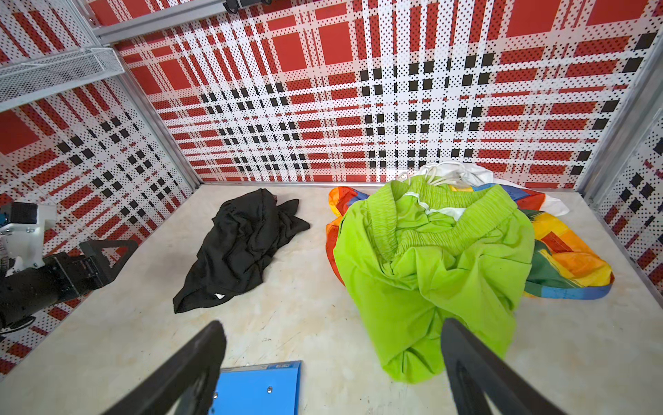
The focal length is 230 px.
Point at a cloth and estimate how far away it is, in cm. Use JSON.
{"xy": [254, 227], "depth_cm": 54.2}
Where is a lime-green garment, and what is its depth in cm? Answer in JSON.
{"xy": [424, 268], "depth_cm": 30.7}
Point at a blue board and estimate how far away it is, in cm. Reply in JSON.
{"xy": [254, 389], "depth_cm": 34.8}
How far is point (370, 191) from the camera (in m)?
0.675
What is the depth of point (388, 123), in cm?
60.6
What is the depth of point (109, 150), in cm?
66.7
